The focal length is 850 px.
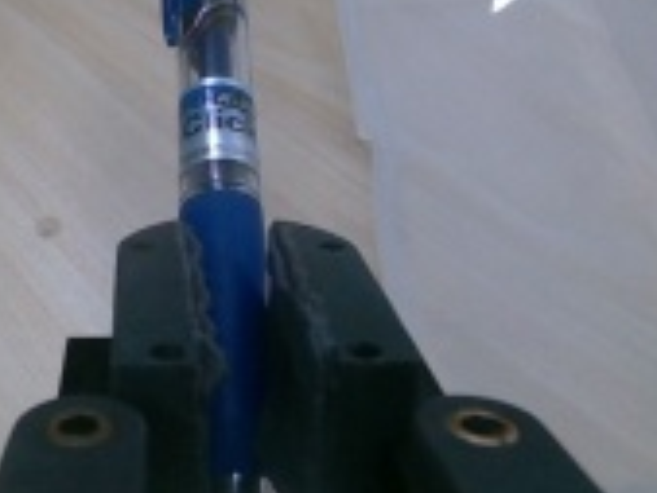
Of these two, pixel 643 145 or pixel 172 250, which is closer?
pixel 172 250

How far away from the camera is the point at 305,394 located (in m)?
0.077

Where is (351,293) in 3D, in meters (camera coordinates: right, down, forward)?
(0.002, 0.005, 0.085)

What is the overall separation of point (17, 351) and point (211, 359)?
0.333 feet

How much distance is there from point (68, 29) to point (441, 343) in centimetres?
14.0

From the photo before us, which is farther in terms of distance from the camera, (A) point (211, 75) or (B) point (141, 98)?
(B) point (141, 98)

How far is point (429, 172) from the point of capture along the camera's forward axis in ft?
0.670

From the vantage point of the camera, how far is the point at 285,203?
19.8 cm

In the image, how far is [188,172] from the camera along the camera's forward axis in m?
0.099

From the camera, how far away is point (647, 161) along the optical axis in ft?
0.684

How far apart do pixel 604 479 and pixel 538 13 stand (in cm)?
13.0

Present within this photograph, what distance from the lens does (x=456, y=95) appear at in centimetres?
22.0

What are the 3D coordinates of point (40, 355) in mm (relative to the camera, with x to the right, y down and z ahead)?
(-60, 23, 171)

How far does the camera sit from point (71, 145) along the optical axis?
0.208 m

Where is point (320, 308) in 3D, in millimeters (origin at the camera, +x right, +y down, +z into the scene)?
(-1, 6, 81)

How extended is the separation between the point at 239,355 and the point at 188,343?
15mm

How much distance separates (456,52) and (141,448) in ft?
0.606

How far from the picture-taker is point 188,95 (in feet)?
0.360

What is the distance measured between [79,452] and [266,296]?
35 millimetres

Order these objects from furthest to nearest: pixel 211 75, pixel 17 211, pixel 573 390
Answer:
1. pixel 17 211
2. pixel 573 390
3. pixel 211 75

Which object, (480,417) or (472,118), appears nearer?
(480,417)

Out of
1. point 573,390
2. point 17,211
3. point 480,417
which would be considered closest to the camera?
point 480,417

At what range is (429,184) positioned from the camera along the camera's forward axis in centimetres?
20.3
